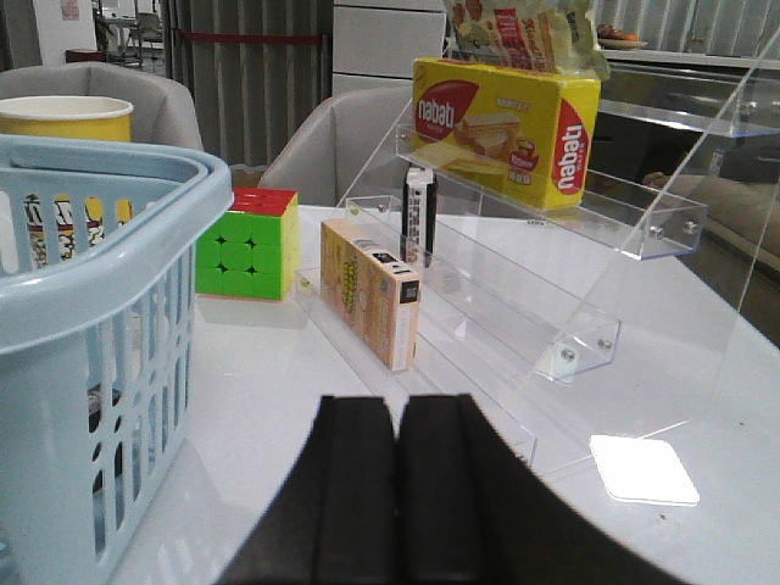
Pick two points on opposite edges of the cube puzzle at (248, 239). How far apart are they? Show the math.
Real span ~ 11.4 cm
Edges: (246, 297), (250, 188)
Apparent span = sqrt((250 - 246)**2 + (297 - 188)**2) = 109 px
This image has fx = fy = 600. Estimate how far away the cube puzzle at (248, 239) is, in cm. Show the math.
Distance from the camera = focal length * real span / apparent span = 600 * 11.4 / 109 = 62.8 cm
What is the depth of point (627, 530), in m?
0.356
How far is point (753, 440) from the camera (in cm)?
44.4
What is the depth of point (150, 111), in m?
1.023
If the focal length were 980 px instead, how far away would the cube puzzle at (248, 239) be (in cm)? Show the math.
Distance from the camera = focal length * real span / apparent span = 980 * 11.4 / 109 = 102.5 cm
